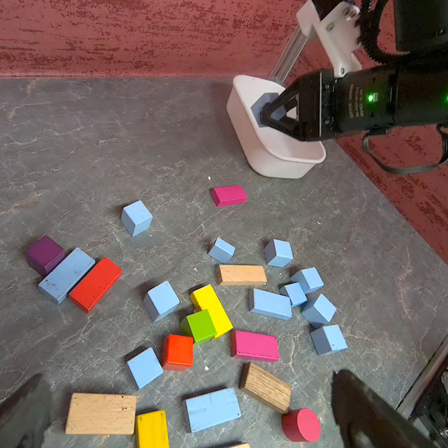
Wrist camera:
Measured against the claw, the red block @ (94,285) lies left.
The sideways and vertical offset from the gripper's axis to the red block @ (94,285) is 11 cm left and 12 cm down.
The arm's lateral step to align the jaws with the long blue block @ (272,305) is 12 cm right.
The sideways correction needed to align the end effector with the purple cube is 16 cm left.
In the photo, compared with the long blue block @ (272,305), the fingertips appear lower.
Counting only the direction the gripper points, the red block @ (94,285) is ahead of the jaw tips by 21 cm.
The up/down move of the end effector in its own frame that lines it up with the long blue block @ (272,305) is 19 cm down.
